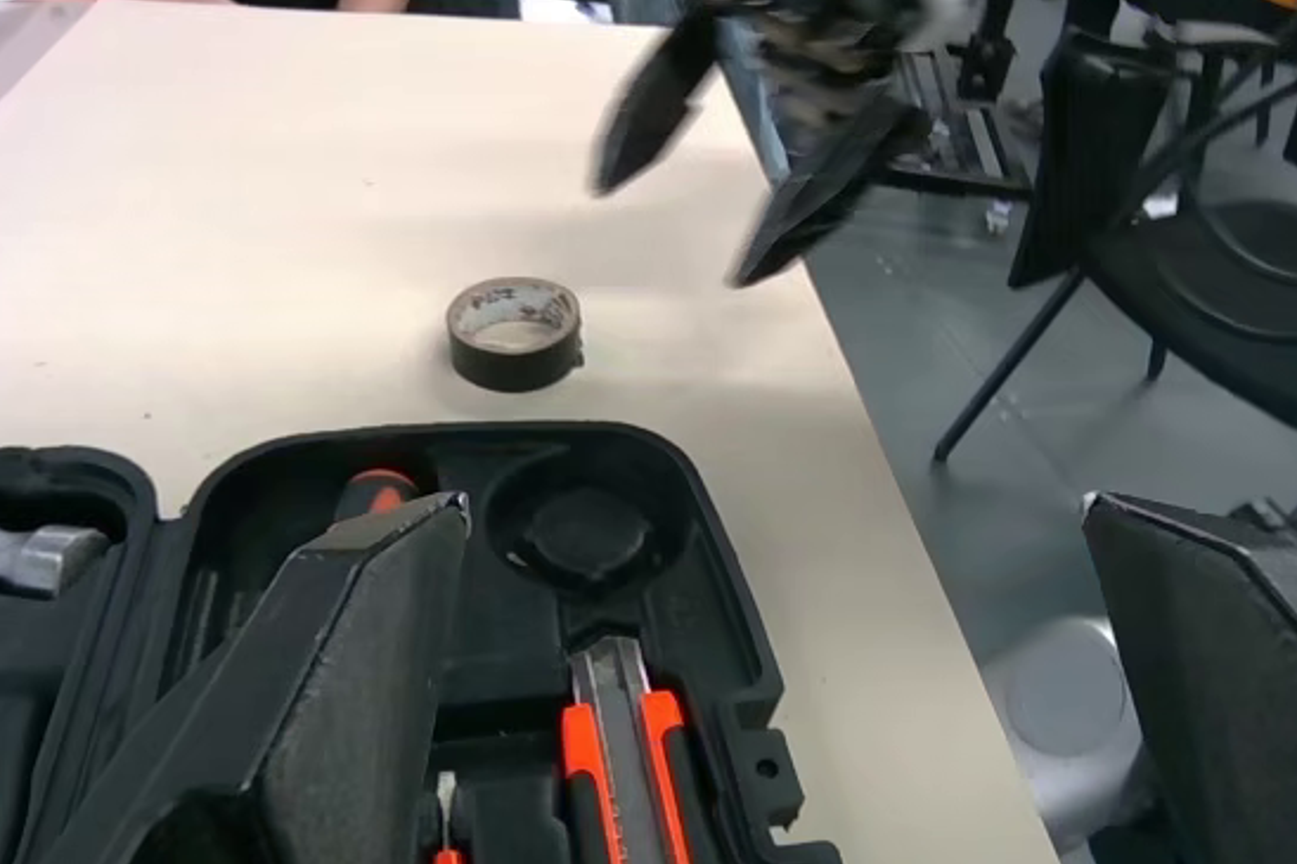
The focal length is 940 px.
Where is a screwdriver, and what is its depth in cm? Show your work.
Position in the image: (621, 725)
Edge pixels: (577, 839), (682, 824)
Size in pixels = √((682 - 577)² + (839 - 824)²) = 106 px
True size ≈ 2.3 cm
Distance = focal length · true size / size in pixels = 940 · 2.3 / 106 = 20.4 cm
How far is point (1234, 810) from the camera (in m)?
0.08
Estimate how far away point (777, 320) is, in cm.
39.2
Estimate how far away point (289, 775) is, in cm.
6.1
